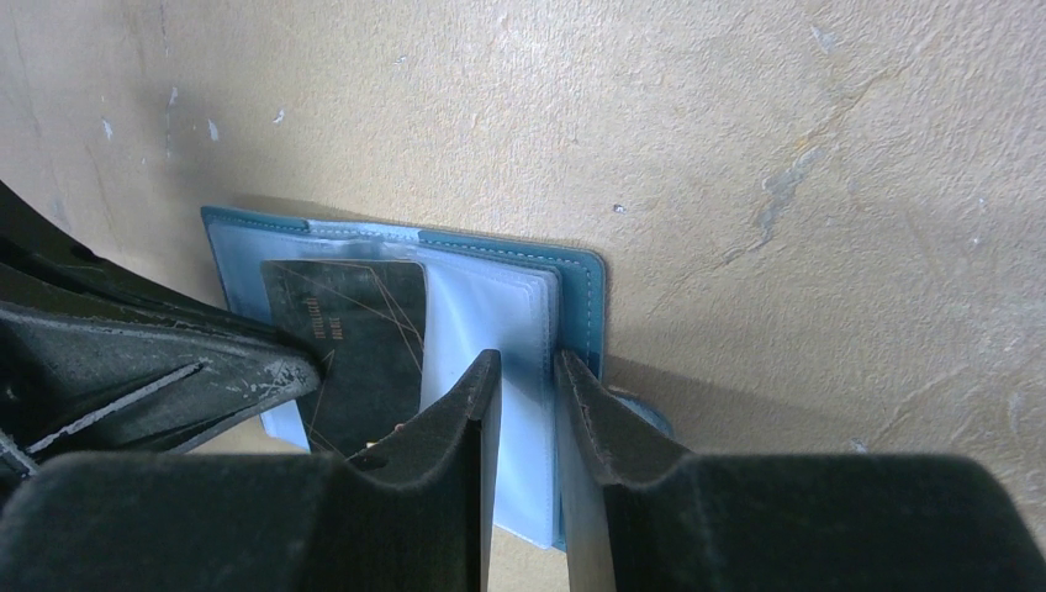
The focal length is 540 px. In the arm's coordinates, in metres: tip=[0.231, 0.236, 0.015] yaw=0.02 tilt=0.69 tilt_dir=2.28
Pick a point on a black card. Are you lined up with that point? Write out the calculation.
Black card: pixel (347, 305)
Going straight down, the gripper lands at: (530, 356)
Offset right in the picture ~ -0.063 m
Offset up in the picture ~ 0.006 m
Picture right, in the arm's axes = (cos(yaw), sin(yaw)) = (cos(0.02), sin(0.02)) = (1.000, 0.020)
Picture up, in the arm's axes = (-sin(yaw), cos(yaw)) = (-0.020, 1.000)
Move = offset right * picture right + offset up * picture up = -0.063 * (1.000, 0.020) + 0.006 * (-0.020, 1.000) = (-0.063, 0.005) m
Target = tip + move = (0.231, 0.236) + (-0.063, 0.005) = (0.168, 0.241) m
Length of the move = sqrt((-0.063)**2 + 0.005**2) = 0.063 m
Lined up (within 0.02 m)? 0.063 >= 0.02, so no
